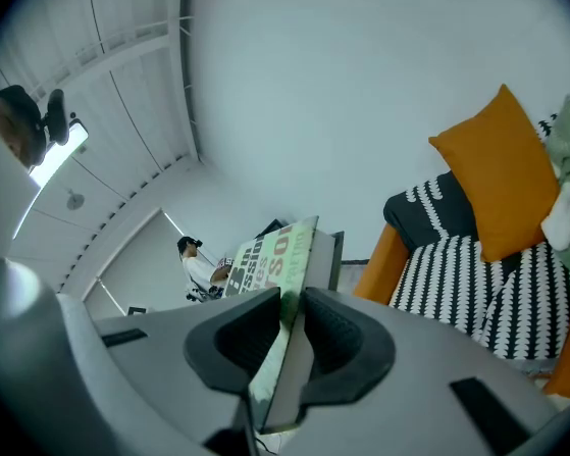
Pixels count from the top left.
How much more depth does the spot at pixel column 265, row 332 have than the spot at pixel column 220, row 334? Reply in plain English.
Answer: The camera's distance to the spot at pixel column 265, row 332 is greater than its distance to the spot at pixel column 220, row 334 by 0.032 meters.
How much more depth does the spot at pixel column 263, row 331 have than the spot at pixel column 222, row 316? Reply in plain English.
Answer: The camera's distance to the spot at pixel column 263, row 331 is greater than its distance to the spot at pixel column 222, row 316 by 0.024 meters.
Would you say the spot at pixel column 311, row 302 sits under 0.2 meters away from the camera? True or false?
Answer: True
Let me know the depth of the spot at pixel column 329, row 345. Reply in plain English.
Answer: The camera is separated from the spot at pixel column 329, row 345 by 0.077 meters.
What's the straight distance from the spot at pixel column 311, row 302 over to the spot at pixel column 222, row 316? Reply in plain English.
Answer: The distance separating the spot at pixel column 311, row 302 and the spot at pixel column 222, row 316 is roughly 0.054 meters.
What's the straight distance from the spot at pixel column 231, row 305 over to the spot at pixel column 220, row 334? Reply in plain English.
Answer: Going straight from the spot at pixel column 231, row 305 to the spot at pixel column 220, row 334 covers 0.018 meters.
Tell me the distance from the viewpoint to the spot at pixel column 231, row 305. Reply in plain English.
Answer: The range from the camera to the spot at pixel column 231, row 305 is 0.079 meters.
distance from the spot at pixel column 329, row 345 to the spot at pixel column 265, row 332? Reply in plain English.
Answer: The direct distance between the spot at pixel column 329, row 345 and the spot at pixel column 265, row 332 works out to 0.042 meters.
